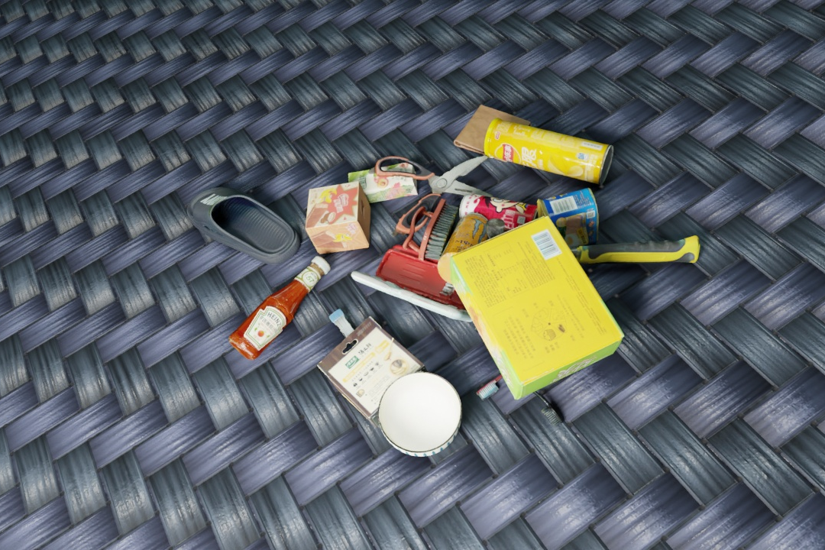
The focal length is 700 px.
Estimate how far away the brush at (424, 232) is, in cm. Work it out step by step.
Edge pixels: (442, 198), (417, 256)
Real size across the line of sight ≈ 10.5 cm
Size in the image = √((442 - 417)² + (256 - 198)²) = 63 px
Depth = focal length · real size / size in the image = 700 · 10.5 / 63 = 116.7 cm
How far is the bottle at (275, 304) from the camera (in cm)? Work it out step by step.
Edge pixels: (326, 261), (238, 352)
Real size across the line of sight ≈ 21.1 cm
Size in the image = √((326 - 238)² + (352 - 261)²) = 127 px
Depth = focal length · real size / size in the image = 700 · 21.1 / 127 = 116.3 cm
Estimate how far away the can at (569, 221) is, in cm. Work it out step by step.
Edge pixels: (537, 214), (595, 199)
Real size across the line of sight ≈ 9.5 cm
Size in the image = √((595 - 537)² + (214 - 199)²) = 60 px
Depth = focal length · real size / size in the image = 700 · 9.5 / 60 = 110.8 cm
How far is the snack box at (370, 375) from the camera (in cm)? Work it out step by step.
Edge pixels: (317, 366), (376, 419)
Real size across the line of sight ≈ 12.1 cm
Size in the image = √((376 - 317)² + (419 - 366)²) = 79 px
Depth = focal length · real size / size in the image = 700 · 12.1 / 79 = 107.2 cm
